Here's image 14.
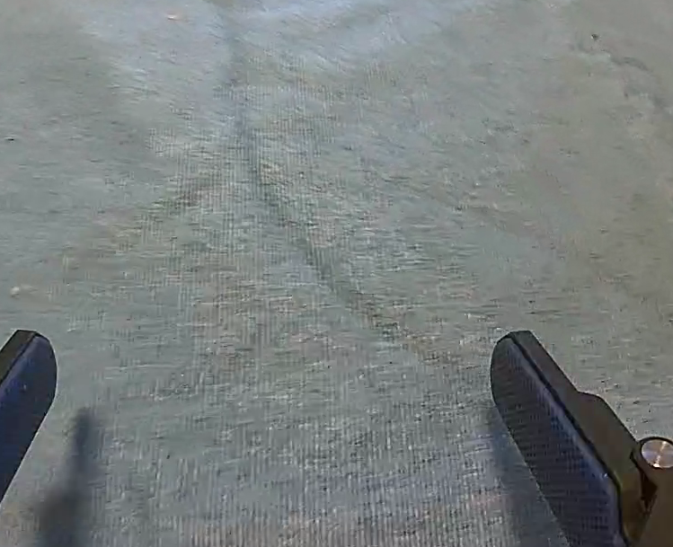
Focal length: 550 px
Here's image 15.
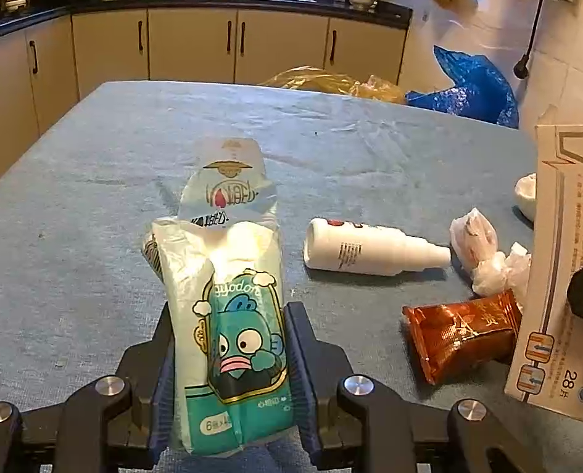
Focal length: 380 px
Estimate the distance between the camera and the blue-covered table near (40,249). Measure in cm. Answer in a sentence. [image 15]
The distance between the lens and the blue-covered table near (40,249) is 20.5cm.
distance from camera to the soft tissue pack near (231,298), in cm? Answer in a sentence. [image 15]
Seen from the camera, the soft tissue pack near (231,298) lies at a depth of 10.8cm.
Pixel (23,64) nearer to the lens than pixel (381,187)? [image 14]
No.
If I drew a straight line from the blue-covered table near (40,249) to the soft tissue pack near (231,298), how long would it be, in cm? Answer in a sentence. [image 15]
The vector from the blue-covered table near (40,249) to the soft tissue pack near (231,298) has a length of 17.2cm.
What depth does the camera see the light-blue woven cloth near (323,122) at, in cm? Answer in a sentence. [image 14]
In camera coordinates, the light-blue woven cloth near (323,122) has a depth of 18.3cm.
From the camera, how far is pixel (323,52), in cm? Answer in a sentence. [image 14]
The distance between the lens and pixel (323,52) is 20.4cm.
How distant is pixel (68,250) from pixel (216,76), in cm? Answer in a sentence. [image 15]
Pixel (216,76) and pixel (68,250) sit about 143.5cm from each other.
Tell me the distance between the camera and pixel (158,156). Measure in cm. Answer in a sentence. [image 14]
Relative to the camera, pixel (158,156) sits at a depth of 17.2cm.
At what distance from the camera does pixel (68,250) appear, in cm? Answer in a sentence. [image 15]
The camera is separated from pixel (68,250) by 21.0cm.
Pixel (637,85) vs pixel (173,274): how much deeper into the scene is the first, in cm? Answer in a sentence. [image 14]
Pixel (637,85) sits deeper in the scene than pixel (173,274), by 5.2cm.
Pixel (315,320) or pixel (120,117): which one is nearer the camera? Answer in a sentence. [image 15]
When pixel (315,320) and pixel (120,117) are compared by distance to the camera, the closer is pixel (315,320).
